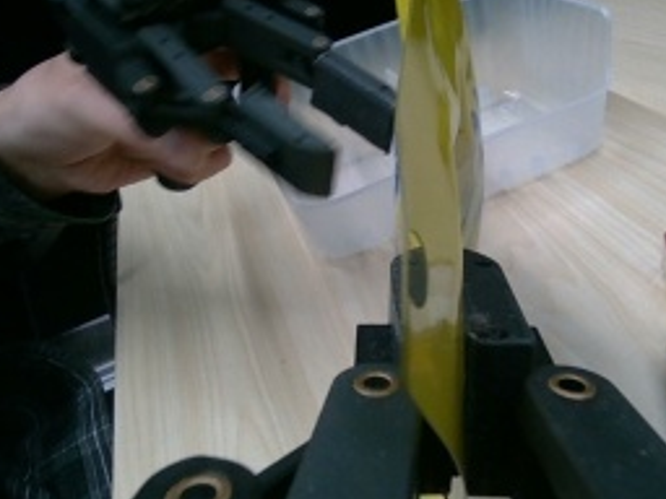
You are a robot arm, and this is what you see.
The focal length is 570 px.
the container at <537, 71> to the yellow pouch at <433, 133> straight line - 42.1 centimetres
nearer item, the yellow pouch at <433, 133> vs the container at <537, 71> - The yellow pouch
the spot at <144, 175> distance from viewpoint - 29.2 centimetres
